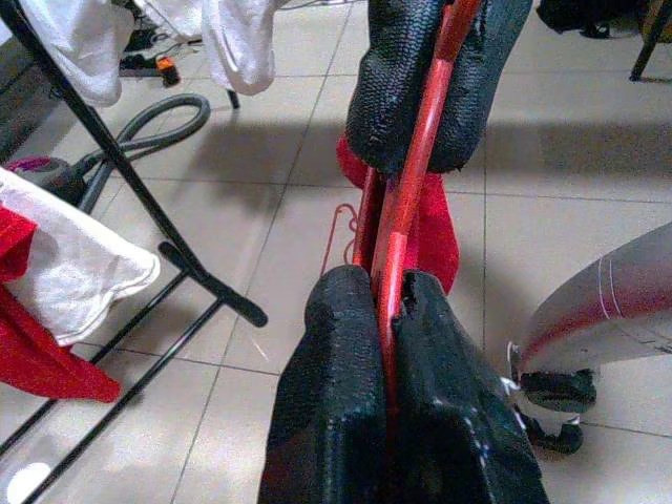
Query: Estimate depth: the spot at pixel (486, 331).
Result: 34 inches
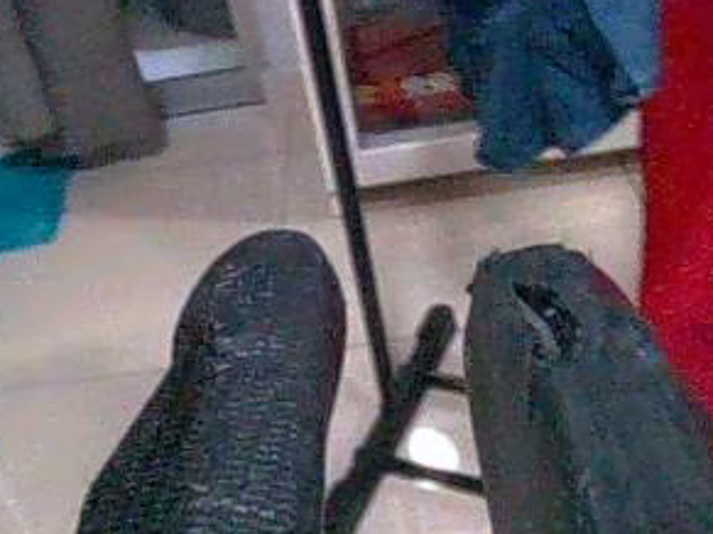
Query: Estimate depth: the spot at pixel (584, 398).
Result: 3 inches
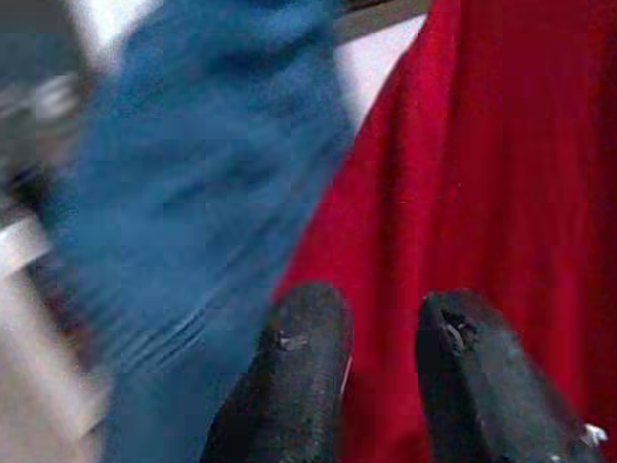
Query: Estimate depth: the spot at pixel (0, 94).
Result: 33 inches
